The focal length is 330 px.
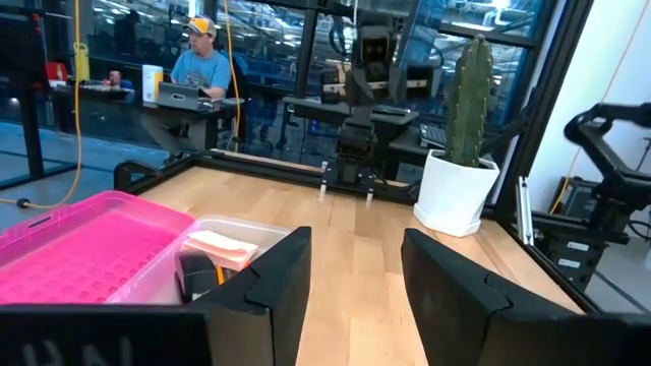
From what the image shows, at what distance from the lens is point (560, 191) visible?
10.917ft

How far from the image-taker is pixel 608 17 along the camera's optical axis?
2439mm

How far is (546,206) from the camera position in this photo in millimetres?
3344

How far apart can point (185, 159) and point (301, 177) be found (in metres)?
0.28

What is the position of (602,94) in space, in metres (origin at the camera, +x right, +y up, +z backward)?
(2.179, 0.732, -2.588)

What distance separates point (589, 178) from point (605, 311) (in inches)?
141.87

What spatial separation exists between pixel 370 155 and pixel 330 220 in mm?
189

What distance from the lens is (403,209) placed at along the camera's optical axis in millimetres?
755

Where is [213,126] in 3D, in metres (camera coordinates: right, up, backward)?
(-0.904, 0.468, -2.579)

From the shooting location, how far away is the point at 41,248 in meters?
0.40

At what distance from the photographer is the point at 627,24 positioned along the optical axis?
7.981 ft

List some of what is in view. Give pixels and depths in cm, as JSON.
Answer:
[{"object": "table", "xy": [346, 258], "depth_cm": 50.9}]

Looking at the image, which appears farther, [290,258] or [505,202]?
[505,202]

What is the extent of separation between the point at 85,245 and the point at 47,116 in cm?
408.8

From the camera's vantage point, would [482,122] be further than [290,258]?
Yes

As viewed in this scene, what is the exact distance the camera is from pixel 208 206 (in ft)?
1.98

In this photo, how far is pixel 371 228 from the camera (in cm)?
63.2

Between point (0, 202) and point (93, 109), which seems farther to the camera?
point (93, 109)
